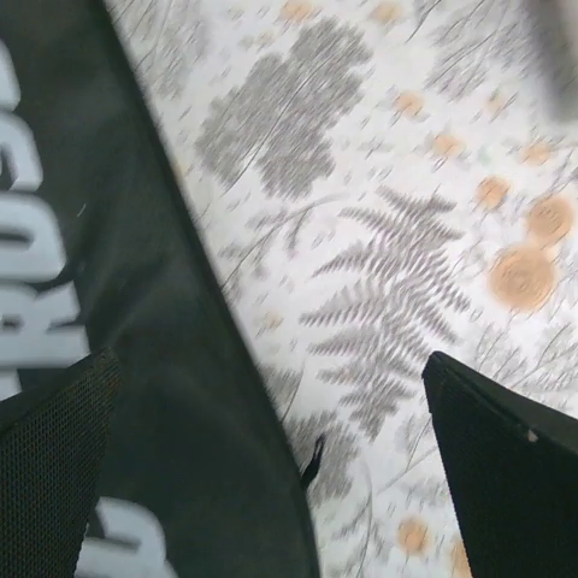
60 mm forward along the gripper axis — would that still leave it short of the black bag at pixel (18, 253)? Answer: yes
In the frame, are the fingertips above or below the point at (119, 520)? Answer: The fingertips appear above the point at (119, 520) in the frame.
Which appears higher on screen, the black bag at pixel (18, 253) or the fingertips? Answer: The black bag at pixel (18, 253) is higher in the picture.
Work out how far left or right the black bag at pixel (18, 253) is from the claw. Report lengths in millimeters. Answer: It's 129 mm left.
